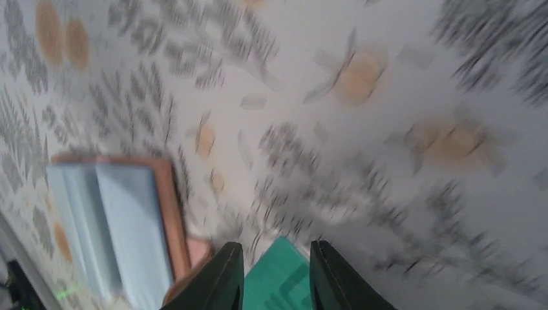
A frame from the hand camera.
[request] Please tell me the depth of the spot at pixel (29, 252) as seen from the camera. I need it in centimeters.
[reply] 36.8
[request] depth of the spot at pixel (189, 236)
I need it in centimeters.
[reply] 13.9
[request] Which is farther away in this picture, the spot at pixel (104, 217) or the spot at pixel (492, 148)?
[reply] spot at pixel (104, 217)
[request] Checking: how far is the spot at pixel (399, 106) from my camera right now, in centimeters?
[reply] 7.1
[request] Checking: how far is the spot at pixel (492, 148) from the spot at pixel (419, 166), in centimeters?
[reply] 1.6
